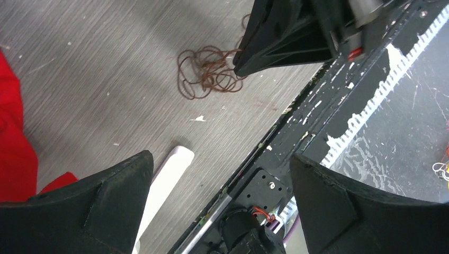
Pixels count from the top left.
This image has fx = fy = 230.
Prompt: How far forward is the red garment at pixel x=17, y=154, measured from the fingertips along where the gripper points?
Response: 6.1 centimeters

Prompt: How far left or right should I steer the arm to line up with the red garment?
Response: 23.4 centimeters left

